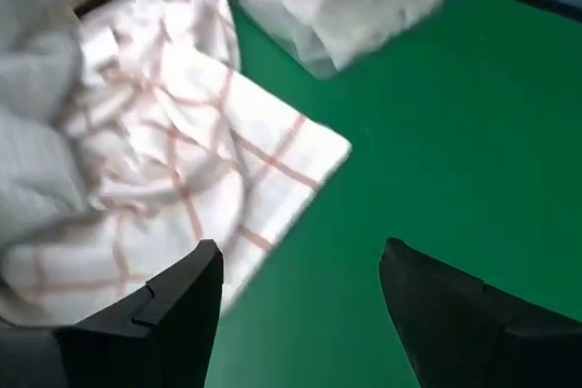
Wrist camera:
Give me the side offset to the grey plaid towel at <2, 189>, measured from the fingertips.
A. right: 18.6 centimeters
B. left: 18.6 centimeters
B.
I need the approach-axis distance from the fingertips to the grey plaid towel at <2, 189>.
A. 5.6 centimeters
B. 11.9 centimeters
B.
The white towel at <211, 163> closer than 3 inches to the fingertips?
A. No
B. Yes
A.
